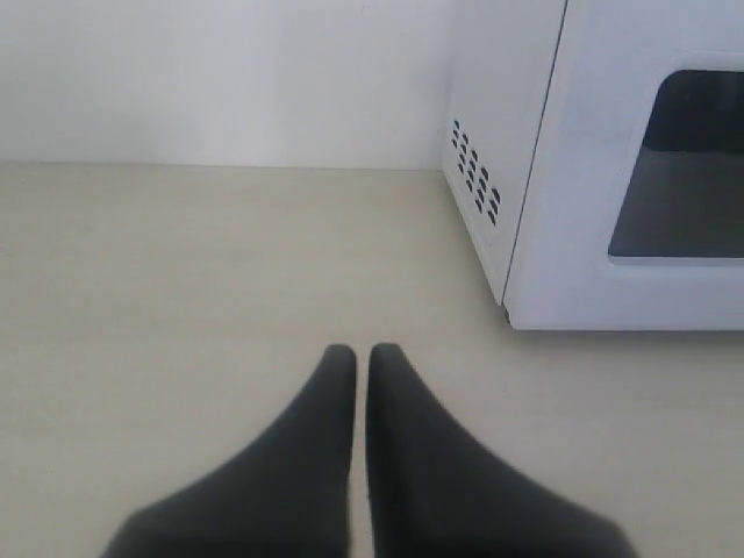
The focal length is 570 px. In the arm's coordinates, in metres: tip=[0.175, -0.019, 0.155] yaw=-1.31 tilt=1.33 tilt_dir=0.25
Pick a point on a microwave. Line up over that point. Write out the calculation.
Microwave: at (593, 157)
Going straight down, the gripper lands: below the image
Error right in the image ≈ 0.129 m
Error up in the image ≈ 0.225 m
Image right, in the arm's axes = (cos(yaw), sin(yaw)) = (cos(-1.31), sin(-1.31)) = (0.258, -0.966)
Image up, in the arm's axes = (-sin(yaw), cos(yaw)) = (0.966, 0.258)
Move = error right * image right + error up * image up = 0.129 * (0.258, -0.966) + 0.225 * (0.966, 0.258) = (0.251, -0.067) m
Target = tip + move = (0.175, -0.019) + (0.251, -0.067) = (0.426, -0.086) m
Length of the move = sqrt(0.251^2 + (-0.067)^2) = 0.260 m
Lined up already (within 0.02 m)? 0.260 >= 0.02, so no
